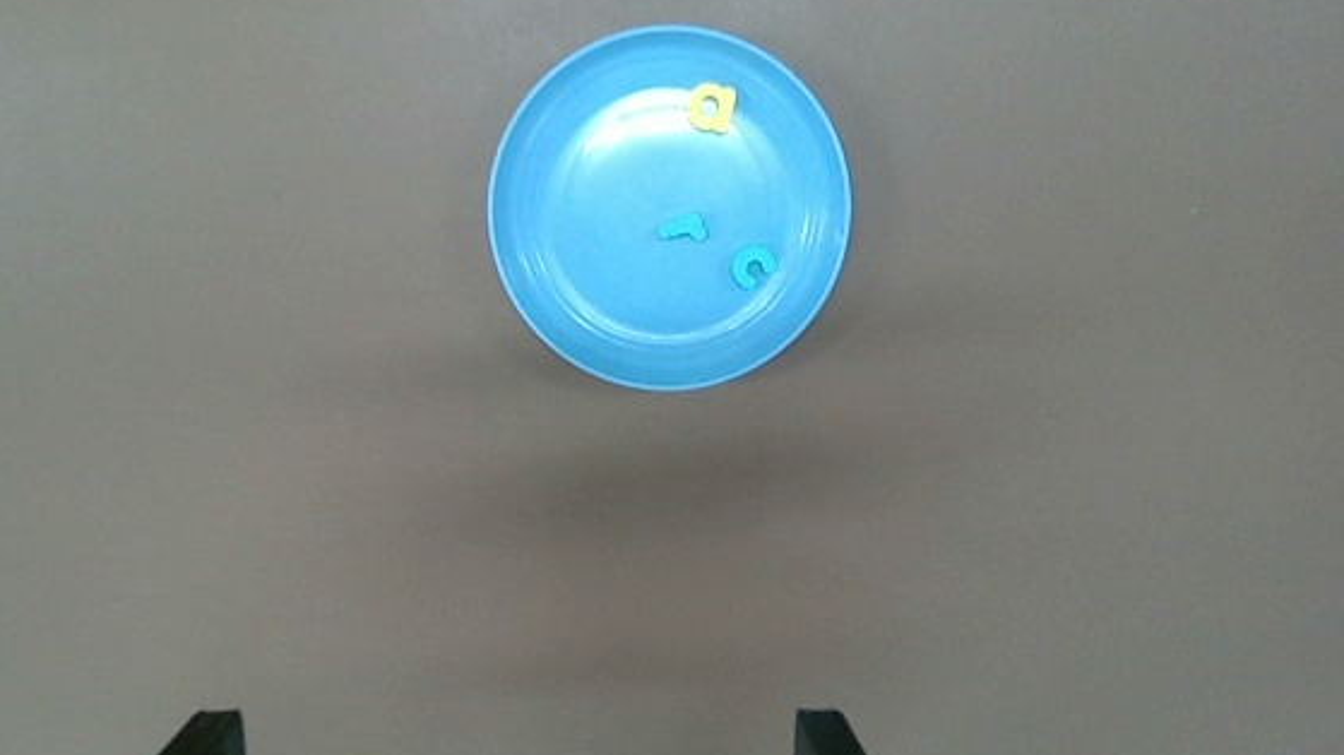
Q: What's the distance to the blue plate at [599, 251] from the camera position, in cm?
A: 54 centimeters
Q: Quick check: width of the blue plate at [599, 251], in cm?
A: 20 centimeters
